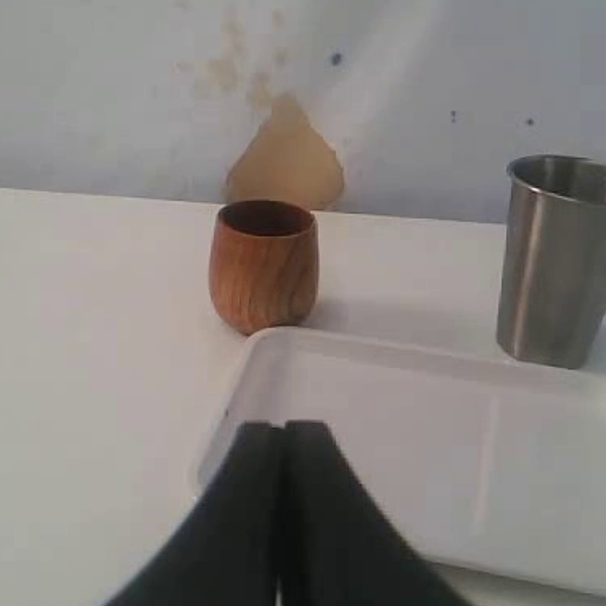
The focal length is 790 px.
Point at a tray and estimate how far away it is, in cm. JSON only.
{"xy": [465, 548], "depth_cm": 35.9}
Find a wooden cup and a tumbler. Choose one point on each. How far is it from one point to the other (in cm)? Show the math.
Wooden cup: at (266, 266), depth ≈ 48.9 cm
Tumbler: at (569, 259), depth ≈ 45.2 cm
Difference across the image ≈ 17.3 cm
Depth difference = 48.9 − 45.2 = 3.7 cm
Straight-line distance = √(difference across the image² + depth difference²) = √(17.3² + 3.7²) = 17.7 cm
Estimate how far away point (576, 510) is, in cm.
38.6
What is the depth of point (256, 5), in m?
0.692
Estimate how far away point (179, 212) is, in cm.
72.7
